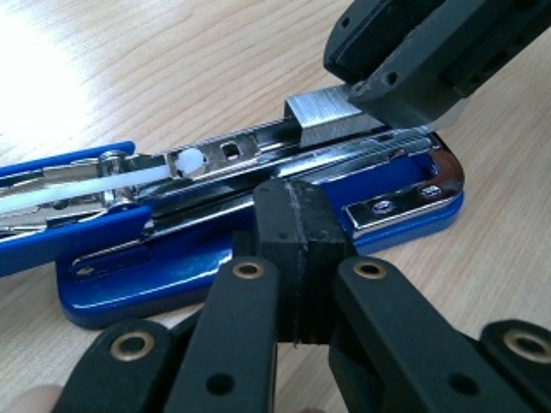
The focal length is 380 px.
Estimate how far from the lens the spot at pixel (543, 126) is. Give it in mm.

That's 168mm.

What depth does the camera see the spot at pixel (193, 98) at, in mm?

161mm.

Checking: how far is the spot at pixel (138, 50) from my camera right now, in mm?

177mm.

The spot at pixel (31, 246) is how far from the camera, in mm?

Approximately 82mm.

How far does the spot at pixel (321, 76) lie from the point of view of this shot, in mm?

Estimated at 176mm.

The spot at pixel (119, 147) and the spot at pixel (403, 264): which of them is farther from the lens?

the spot at pixel (403, 264)

